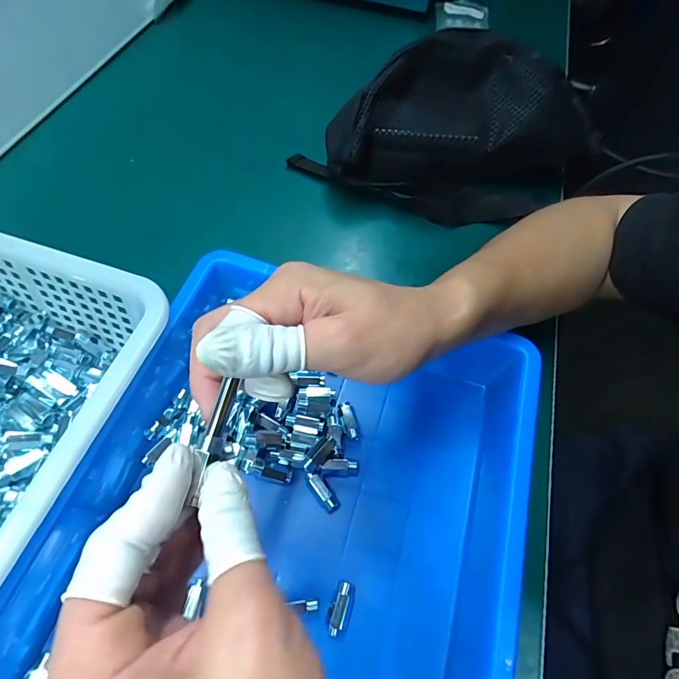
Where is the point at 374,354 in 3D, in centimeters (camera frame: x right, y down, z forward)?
(1.5, 0.6, 17.6)

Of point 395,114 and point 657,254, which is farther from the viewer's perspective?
point 395,114

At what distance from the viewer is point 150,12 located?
1.841 feet

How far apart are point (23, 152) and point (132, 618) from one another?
3.049ft

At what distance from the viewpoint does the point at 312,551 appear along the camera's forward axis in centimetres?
26.4

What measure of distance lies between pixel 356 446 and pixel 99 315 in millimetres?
202

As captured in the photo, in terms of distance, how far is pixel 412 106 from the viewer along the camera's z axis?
385mm

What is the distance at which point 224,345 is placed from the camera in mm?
161

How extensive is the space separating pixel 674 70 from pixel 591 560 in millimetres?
719

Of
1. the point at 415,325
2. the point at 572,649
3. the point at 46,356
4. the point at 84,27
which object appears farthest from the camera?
the point at 84,27

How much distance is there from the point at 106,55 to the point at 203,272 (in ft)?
1.986

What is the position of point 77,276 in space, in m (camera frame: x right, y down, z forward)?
(-0.169, -0.041, 0.265)

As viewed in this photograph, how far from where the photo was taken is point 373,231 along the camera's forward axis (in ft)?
1.322

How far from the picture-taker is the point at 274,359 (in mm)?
168

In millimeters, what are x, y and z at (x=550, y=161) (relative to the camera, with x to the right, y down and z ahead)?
(208, -176, 406)

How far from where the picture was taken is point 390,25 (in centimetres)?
62.3

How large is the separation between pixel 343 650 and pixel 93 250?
3.276 ft

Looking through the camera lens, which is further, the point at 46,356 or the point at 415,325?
the point at 46,356

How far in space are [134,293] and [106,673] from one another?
0.644 ft

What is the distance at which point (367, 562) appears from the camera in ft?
0.860

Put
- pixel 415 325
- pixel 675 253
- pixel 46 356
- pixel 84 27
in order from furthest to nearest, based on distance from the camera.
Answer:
pixel 84 27 > pixel 46 356 > pixel 675 253 > pixel 415 325

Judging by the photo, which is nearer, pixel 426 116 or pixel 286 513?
pixel 286 513

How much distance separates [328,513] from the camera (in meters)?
0.275
